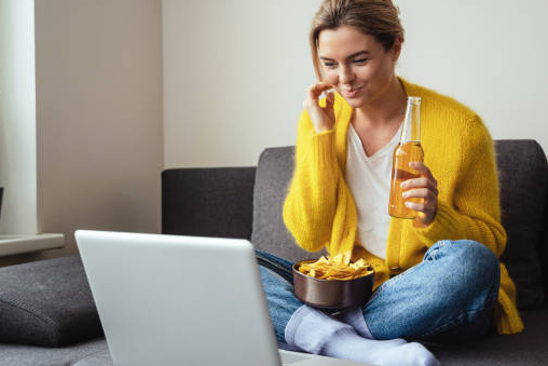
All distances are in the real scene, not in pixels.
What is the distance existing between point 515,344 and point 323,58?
0.73 meters

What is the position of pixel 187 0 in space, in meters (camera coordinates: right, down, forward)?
(-0.33, -0.69, 2.49)

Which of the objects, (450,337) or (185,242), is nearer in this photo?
(185,242)

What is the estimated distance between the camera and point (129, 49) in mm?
2398

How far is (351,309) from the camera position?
1.33m

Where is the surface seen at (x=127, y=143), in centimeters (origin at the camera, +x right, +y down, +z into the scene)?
(-53, -14, 239)

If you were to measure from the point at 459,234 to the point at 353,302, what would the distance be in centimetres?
29

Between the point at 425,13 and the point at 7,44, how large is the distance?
4.24 ft

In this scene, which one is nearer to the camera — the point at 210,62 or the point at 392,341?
the point at 392,341

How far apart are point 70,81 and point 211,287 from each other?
4.66ft

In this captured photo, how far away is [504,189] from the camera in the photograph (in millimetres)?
1674

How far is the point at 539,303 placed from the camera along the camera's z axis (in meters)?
1.63

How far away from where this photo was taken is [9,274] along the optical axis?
1473 mm

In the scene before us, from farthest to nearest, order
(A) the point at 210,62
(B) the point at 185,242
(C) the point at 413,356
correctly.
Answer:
(A) the point at 210,62 → (C) the point at 413,356 → (B) the point at 185,242

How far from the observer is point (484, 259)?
1.19 metres

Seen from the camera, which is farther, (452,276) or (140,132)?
(140,132)

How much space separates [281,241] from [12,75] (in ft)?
3.15

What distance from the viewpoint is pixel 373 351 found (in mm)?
1170

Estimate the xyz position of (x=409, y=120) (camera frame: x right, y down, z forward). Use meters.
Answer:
(0.25, -0.12, 1.21)

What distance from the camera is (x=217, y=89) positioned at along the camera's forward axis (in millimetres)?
2438

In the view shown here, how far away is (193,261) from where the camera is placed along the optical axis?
0.91m

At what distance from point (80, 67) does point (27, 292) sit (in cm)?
98

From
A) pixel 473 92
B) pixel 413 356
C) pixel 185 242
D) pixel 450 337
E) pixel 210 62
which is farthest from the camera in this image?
pixel 210 62
